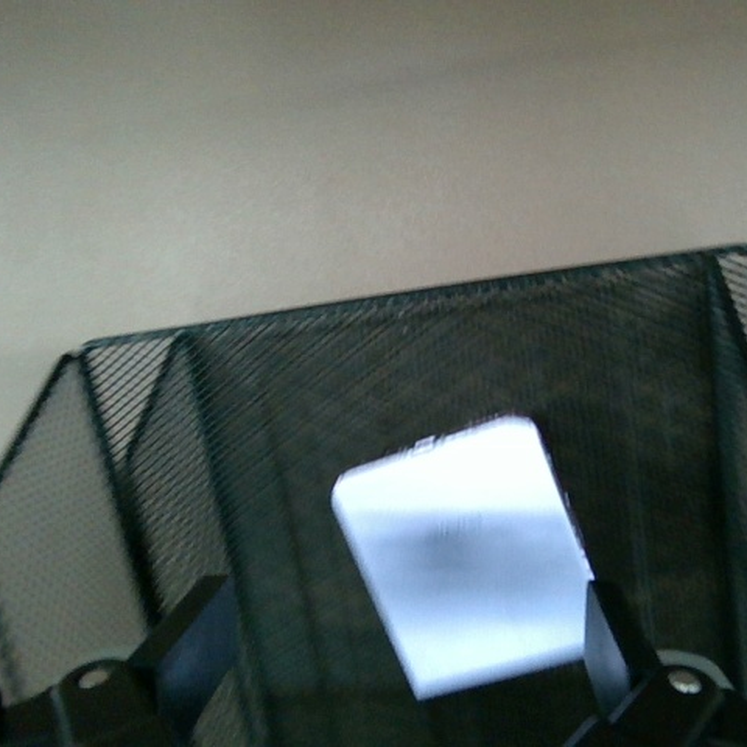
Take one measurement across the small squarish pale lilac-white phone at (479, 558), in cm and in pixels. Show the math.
Physical span: about 8.1 cm
Endpoints: (374, 602), (573, 521)
Span in the image = sqrt((573 - 374)^2 + (602 - 521)^2) = 215 px
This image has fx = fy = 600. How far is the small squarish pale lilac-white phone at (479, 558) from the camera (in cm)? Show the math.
Distance = focal length * physical span / span in the image = 600 * 8.1 / 215 = 22.6 cm
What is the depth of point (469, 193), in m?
0.263
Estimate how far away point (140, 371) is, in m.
0.251
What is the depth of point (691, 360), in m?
0.262
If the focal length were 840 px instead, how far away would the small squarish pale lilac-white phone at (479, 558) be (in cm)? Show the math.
Distance = focal length * physical span / span in the image = 840 * 8.1 / 215 = 31.6 cm
